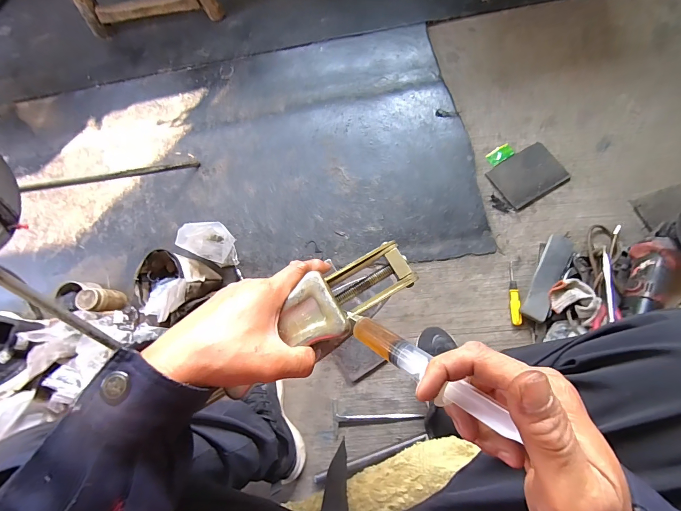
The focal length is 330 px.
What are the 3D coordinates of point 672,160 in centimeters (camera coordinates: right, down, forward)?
(69.4, -20.0, 68.5)

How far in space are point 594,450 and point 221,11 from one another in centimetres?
109.0

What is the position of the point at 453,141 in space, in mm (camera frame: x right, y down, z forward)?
(258, -261, 751)

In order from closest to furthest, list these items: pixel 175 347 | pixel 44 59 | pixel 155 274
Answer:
1. pixel 175 347
2. pixel 155 274
3. pixel 44 59

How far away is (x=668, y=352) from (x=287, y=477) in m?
0.577

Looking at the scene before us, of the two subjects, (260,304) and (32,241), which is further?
(32,241)

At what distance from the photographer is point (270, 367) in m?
0.250

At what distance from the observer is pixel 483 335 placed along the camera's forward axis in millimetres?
674

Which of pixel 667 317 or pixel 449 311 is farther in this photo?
pixel 449 311

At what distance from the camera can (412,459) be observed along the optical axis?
0.426 m

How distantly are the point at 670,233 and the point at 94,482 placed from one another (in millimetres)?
873

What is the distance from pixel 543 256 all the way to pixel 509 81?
418 millimetres

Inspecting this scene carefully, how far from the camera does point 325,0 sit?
2.719ft

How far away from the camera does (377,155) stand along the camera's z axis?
759 millimetres

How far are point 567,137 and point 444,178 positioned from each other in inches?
11.25

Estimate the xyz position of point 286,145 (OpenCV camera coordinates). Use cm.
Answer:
(-12.8, -26.0, 77.1)

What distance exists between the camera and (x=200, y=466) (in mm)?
409

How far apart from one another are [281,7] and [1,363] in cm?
100.0

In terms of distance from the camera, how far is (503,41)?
2.548 feet

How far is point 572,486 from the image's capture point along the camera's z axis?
14.6cm

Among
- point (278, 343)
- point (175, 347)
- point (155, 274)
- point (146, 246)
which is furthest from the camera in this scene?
point (146, 246)

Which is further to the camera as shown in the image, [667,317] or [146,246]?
[146,246]

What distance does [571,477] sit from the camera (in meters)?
0.147
